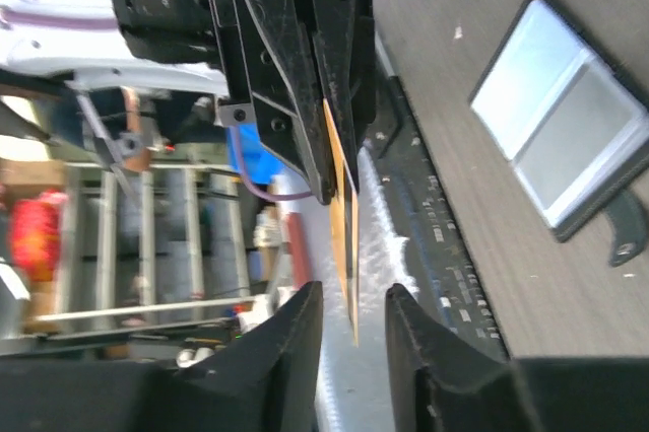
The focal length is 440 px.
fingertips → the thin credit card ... 1.2 inches
